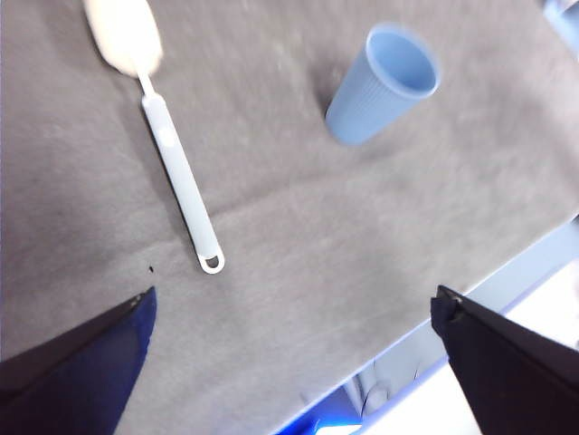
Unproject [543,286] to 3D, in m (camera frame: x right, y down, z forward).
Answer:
(0.302, 0.084, 0.506)

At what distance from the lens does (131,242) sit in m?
0.327

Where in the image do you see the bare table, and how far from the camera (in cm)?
[299, 244], 38.7 cm

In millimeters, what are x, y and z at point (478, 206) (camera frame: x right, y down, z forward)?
(224, -15, 509)

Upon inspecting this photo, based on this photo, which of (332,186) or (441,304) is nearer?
(441,304)

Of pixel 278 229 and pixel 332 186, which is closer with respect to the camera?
pixel 278 229

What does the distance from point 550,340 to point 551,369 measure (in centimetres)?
1.4

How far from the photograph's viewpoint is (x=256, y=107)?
43.5 centimetres

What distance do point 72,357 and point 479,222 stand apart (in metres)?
0.499

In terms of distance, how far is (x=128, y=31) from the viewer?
36.0cm

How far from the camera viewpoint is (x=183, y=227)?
349 millimetres

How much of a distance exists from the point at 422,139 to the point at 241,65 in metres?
0.240

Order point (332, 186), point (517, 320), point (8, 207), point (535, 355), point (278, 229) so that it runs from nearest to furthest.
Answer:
point (535, 355) < point (8, 207) < point (278, 229) < point (332, 186) < point (517, 320)

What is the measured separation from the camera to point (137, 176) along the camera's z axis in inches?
13.86

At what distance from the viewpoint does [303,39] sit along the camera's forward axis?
50.9 cm

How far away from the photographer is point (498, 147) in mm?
575

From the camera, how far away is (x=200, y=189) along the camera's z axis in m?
0.369

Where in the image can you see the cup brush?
(171, 155)

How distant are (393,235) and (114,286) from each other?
27.3cm
